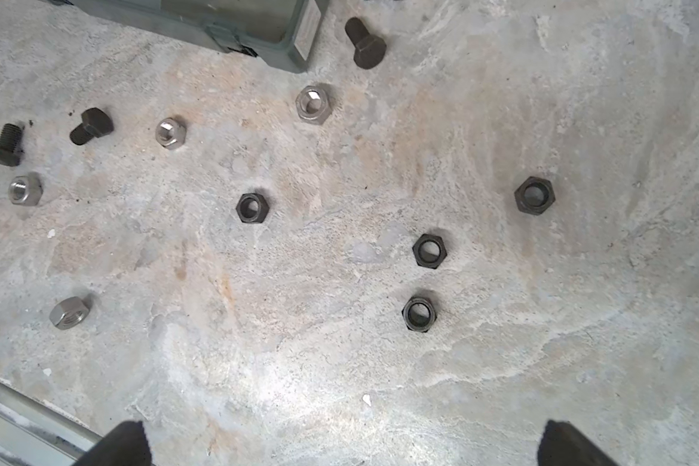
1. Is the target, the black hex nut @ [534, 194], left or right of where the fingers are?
Right.
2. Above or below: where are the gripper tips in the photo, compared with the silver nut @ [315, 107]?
Below.
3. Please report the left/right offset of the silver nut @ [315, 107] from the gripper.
16mm to the left.
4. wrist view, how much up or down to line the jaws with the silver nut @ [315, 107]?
19mm up.
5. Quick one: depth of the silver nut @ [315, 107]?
306mm.
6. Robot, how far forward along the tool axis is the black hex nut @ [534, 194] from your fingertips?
176mm.
